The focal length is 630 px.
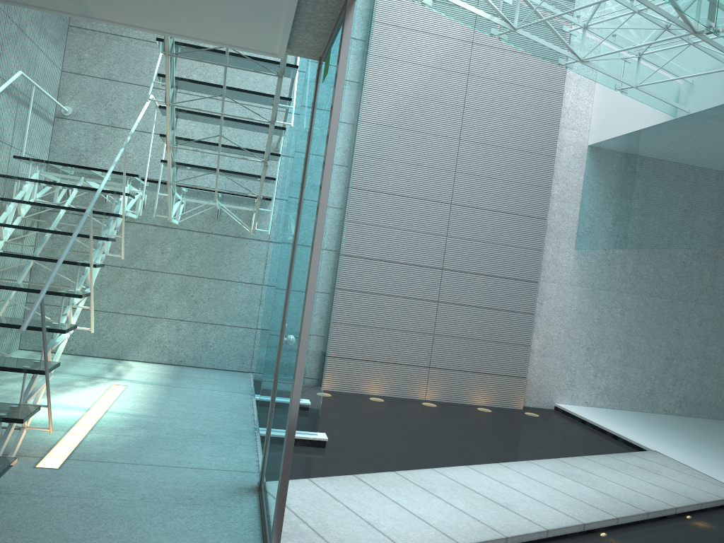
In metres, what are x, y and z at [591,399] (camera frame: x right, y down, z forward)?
(2.35, 1.53, 6.41)

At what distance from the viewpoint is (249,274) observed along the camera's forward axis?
5.73m

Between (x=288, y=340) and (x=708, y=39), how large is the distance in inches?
119

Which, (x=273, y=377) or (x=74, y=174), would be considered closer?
(x=273, y=377)

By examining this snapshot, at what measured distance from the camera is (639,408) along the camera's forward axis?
21.4 ft

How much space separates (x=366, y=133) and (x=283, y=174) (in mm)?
1285

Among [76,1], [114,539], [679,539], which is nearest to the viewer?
[114,539]

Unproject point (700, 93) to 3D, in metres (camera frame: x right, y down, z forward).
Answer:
(2.64, -1.22, 4.89)

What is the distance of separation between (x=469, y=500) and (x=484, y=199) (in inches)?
134

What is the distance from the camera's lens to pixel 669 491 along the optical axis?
12.4ft

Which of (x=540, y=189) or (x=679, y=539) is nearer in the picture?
(x=679, y=539)

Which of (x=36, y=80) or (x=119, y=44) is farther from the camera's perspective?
(x=119, y=44)

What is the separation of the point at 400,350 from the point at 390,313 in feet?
1.18

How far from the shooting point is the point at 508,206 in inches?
238

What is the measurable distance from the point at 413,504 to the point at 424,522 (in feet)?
0.68

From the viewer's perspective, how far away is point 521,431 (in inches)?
201

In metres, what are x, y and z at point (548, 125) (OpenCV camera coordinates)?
(1.82, -1.22, 6.13)

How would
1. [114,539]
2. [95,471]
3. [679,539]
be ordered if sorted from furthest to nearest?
[679,539] > [95,471] > [114,539]

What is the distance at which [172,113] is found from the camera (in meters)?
3.93

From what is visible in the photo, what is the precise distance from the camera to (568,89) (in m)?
6.37

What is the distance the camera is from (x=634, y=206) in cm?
551

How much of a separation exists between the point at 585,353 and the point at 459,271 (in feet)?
5.47

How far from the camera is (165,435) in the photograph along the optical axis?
11.6ft
